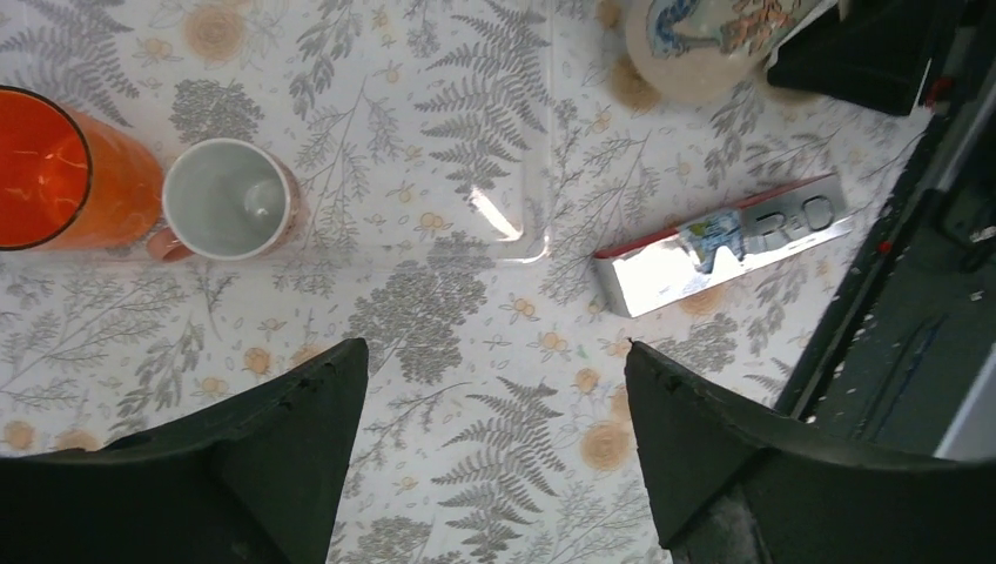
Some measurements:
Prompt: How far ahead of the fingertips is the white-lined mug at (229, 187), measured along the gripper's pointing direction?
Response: 189 millimetres

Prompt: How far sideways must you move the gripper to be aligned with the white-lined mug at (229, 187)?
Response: 182 millimetres left

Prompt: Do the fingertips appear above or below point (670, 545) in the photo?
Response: above

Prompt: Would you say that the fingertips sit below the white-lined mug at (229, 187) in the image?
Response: yes

